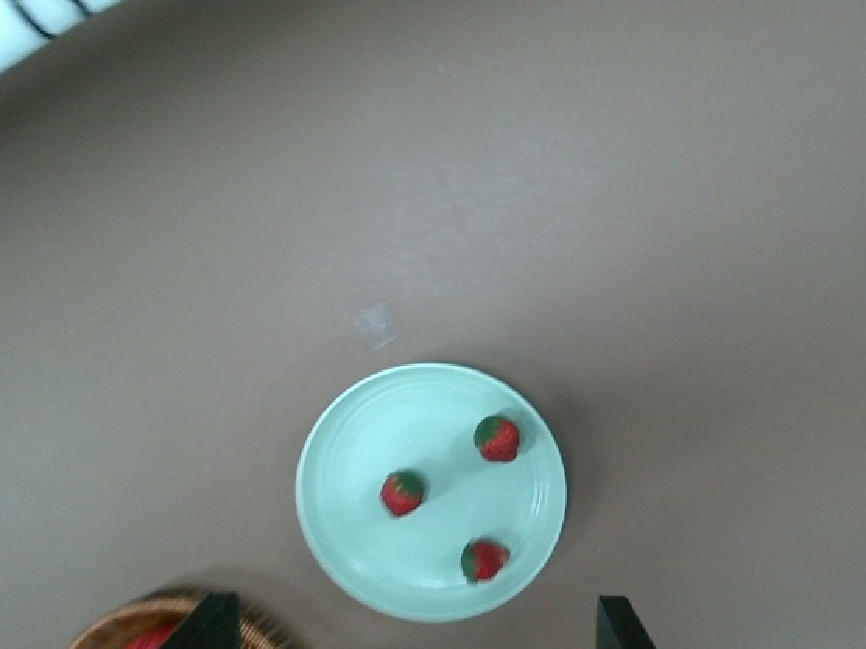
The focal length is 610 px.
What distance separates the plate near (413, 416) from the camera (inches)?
17.9 in.
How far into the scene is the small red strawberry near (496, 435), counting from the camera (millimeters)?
422 mm.
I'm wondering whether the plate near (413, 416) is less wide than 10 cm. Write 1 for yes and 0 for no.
0
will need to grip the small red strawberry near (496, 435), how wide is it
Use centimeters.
3.2 cm.
